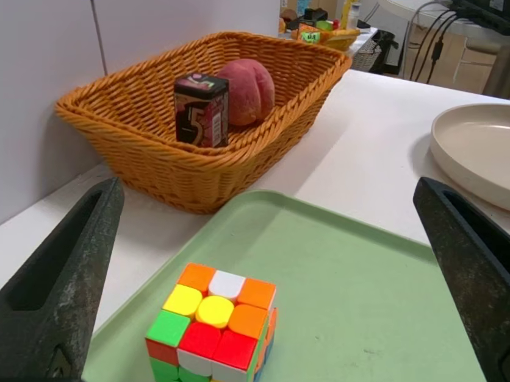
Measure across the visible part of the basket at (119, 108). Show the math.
Real size ≈ 26.8 cm
Opposite edges: (109, 164), (347, 69)
Size in the image = √((347 − 109)² + (164 − 69)²) = 256 px
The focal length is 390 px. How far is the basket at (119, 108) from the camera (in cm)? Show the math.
Depth = focal length × real size ÷ size in the image = 390 × 26.8 ÷ 256 = 40.8 cm
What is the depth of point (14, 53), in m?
0.320
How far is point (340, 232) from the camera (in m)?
0.338
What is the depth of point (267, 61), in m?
0.513
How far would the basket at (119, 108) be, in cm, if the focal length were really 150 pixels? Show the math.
Depth = focal length × real size ÷ size in the image = 150 × 26.8 ÷ 256 = 15.7 cm
